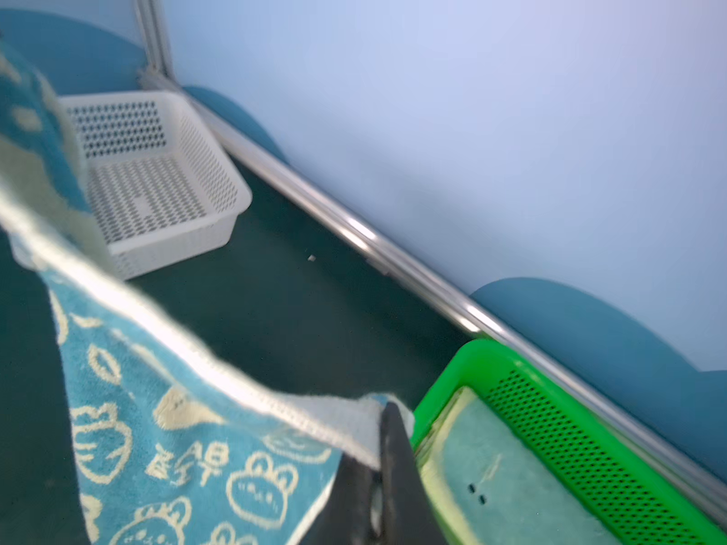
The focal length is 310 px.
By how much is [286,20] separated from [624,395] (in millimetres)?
687

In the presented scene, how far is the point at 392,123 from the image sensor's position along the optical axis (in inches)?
16.42

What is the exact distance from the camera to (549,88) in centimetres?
29.5

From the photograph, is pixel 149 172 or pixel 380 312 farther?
pixel 149 172

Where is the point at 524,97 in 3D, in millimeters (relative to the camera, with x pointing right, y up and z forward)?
(170, 173, 312)

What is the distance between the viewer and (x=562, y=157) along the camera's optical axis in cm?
32.2

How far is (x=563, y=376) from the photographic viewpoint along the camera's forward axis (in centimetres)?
42.1

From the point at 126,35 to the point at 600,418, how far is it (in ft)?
3.312

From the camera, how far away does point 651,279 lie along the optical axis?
1.105 feet

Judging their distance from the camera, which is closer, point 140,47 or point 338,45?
point 338,45

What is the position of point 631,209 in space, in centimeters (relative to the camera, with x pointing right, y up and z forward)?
(27.6, 6.2, 31.2)

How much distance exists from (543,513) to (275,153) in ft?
2.155

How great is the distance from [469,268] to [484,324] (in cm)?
8.0

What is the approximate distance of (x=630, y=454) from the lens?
0.363m

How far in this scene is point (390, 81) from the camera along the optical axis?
15.17 inches

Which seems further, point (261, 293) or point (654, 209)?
point (261, 293)

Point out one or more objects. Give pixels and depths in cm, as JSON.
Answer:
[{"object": "pale towel", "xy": [505, 471], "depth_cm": 38.4}]

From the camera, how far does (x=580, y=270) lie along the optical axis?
377mm
